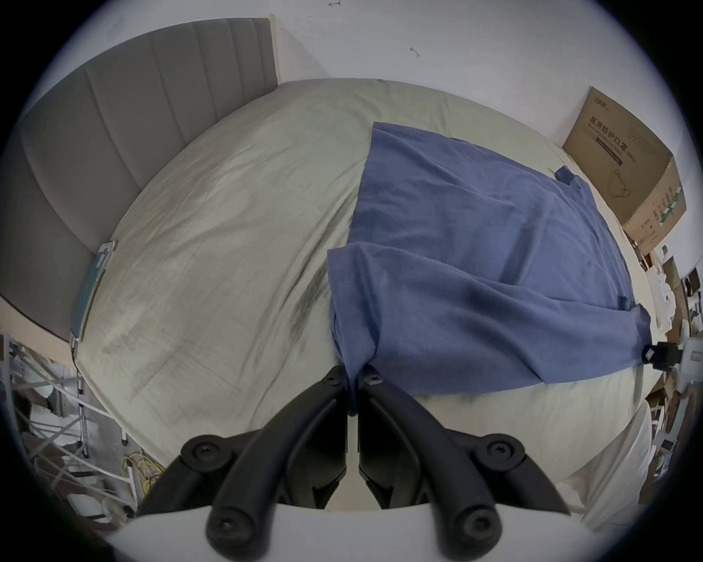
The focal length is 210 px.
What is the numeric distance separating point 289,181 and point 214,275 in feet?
0.432

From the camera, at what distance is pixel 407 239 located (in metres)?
0.175

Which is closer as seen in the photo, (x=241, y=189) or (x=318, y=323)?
(x=318, y=323)

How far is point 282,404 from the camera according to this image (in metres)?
0.112

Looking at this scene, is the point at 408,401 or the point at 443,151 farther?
the point at 443,151

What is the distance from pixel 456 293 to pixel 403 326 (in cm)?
5.2

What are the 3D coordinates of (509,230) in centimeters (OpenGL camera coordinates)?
(17.9, 5.9, -18.9)

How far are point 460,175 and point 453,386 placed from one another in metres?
0.251

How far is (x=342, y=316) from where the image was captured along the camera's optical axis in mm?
141

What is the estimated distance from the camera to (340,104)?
36.4 cm

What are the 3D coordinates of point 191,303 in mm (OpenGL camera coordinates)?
(-136, -18, -143)

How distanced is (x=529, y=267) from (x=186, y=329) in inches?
12.96

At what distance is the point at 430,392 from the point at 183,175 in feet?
1.424

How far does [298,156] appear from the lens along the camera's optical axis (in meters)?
0.240

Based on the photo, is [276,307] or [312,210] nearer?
[276,307]

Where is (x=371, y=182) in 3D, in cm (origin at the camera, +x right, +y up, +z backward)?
(2.2, 11.0, -21.2)

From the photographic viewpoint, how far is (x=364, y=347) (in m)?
0.131

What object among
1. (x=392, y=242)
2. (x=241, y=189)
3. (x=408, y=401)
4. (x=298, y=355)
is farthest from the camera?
(x=241, y=189)

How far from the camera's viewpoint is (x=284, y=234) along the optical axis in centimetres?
17.6

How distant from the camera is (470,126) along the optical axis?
1.174 ft

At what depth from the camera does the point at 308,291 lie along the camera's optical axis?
0.493 ft

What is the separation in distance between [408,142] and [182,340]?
36.4 centimetres

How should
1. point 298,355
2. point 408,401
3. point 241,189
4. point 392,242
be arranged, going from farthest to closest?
point 241,189, point 392,242, point 298,355, point 408,401
